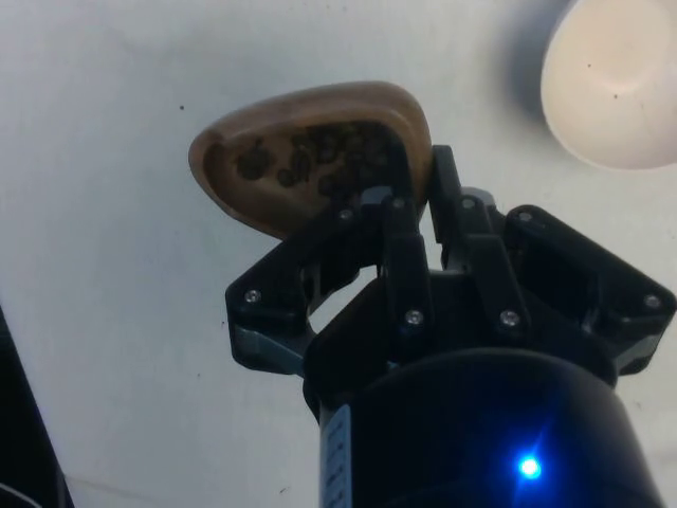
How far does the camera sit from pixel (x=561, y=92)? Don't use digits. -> thirty-eight centimetres
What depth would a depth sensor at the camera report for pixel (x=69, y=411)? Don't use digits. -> sixty-one centimetres
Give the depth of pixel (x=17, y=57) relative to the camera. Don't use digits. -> forty-two centimetres
